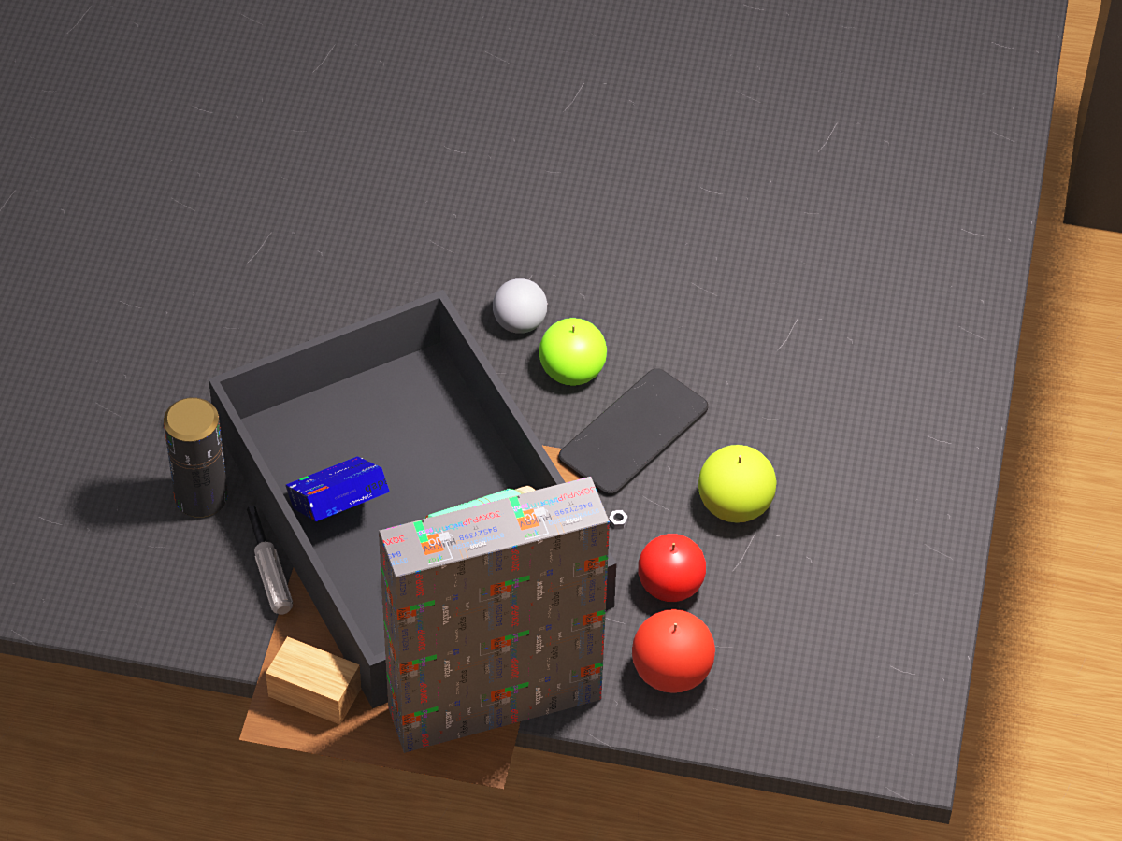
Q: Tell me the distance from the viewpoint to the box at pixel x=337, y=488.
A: about 3.03 m
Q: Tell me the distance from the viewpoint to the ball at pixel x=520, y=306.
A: about 3.20 m
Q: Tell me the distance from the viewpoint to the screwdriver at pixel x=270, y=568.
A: about 3.04 m
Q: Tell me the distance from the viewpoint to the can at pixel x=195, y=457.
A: about 3.01 m
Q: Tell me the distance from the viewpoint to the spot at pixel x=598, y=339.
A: about 3.17 m
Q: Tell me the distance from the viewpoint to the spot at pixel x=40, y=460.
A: about 3.14 m
